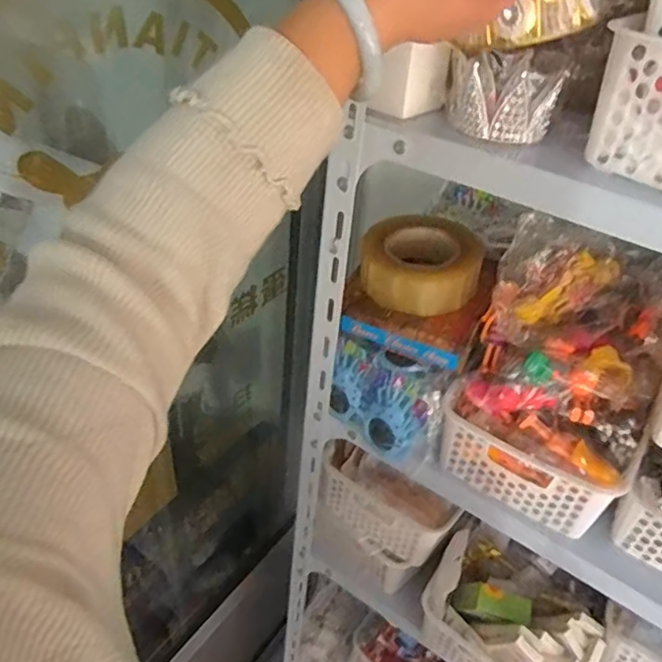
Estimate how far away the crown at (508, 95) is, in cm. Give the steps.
Edges: (449, 73), (570, 72)
Physical span: about 9.9 cm
Span in pixels = sqrt((570 - 449)^2 + (73 - 72)^2) = 121 px
Focal length: about 590 px
Depth = focal length * physical span / span in pixels = 590 * 9.9 / 121 = 48.3 cm
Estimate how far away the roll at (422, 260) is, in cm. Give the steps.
Edges: (359, 264), (482, 264)
Physical span: about 13.7 cm
Span in pixels = 482 - 359 = 123 px
Depth = focal length * physical span / span in pixels = 590 * 13.7 / 123 = 65.7 cm
